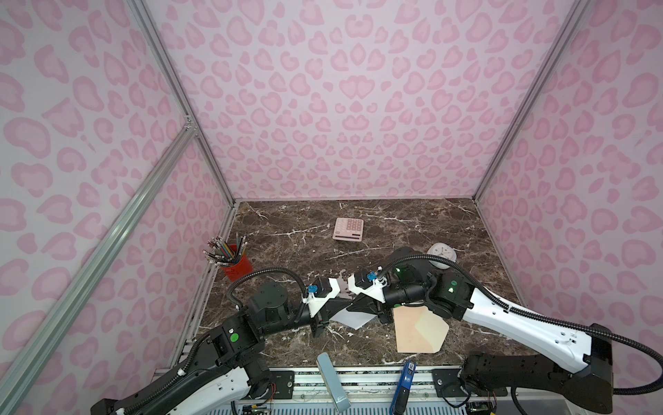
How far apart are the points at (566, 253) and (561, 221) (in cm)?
10.1
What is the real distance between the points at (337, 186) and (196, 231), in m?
0.620
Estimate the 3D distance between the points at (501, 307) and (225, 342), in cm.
51.1
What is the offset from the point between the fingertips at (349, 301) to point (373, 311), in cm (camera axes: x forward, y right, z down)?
0.1, 5.6, 2.3
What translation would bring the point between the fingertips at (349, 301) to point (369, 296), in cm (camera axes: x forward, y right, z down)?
-6.0, 3.9, -3.0
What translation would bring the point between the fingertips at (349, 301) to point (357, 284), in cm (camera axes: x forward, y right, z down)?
-8.0, 1.3, -6.0
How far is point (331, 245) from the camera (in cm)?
106.5
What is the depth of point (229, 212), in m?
1.246
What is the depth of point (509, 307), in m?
0.454
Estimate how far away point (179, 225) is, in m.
0.910
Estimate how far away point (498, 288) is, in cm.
94.0
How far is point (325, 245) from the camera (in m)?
1.066
